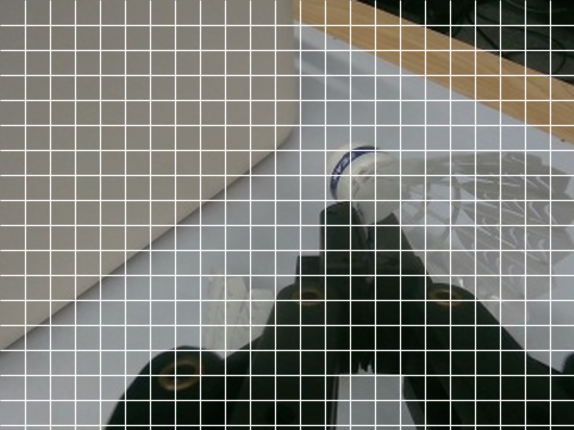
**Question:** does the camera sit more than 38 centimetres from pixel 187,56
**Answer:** nope

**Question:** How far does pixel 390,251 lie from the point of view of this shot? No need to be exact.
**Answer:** about 8 centimetres

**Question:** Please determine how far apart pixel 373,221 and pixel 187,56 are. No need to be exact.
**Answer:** about 11 centimetres

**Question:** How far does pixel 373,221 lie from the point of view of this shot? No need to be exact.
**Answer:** about 11 centimetres

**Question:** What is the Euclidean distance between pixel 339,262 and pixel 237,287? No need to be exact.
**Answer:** about 6 centimetres

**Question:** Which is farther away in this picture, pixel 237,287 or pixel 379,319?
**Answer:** pixel 237,287

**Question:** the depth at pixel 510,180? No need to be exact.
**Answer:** about 12 centimetres

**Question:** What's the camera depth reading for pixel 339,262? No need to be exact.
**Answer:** about 8 centimetres

